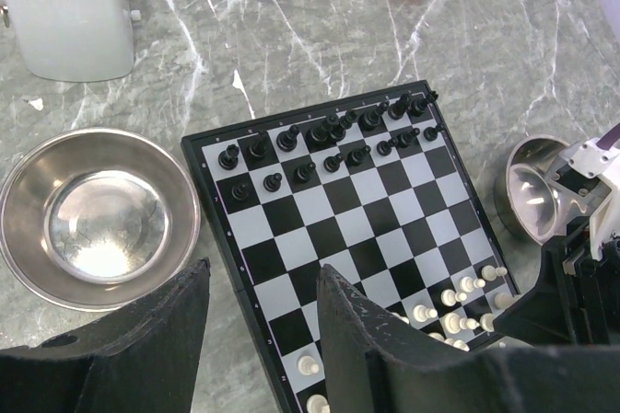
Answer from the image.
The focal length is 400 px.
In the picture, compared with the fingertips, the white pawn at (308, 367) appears lower.
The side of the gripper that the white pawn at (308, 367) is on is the right.
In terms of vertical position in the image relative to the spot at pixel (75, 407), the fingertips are further up.
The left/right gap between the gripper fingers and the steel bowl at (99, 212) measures 142 mm to the left.
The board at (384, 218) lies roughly 262 mm from the fingertips.
